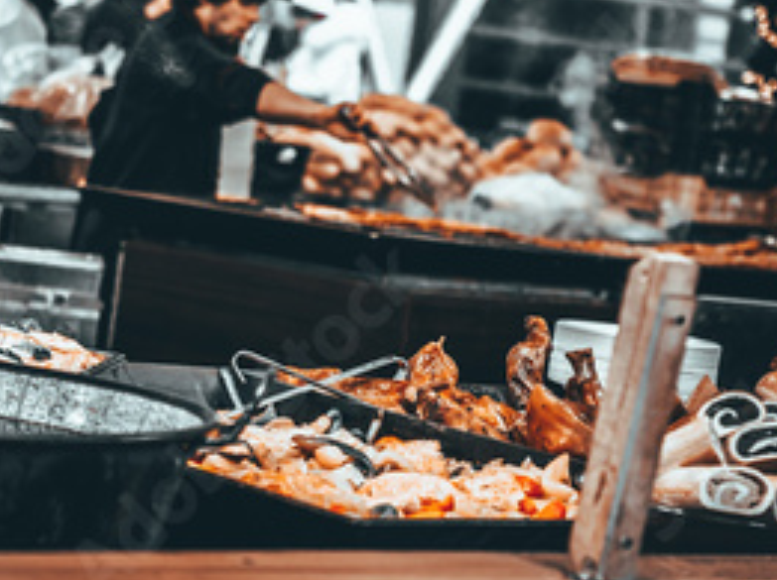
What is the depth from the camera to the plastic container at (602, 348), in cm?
325.6
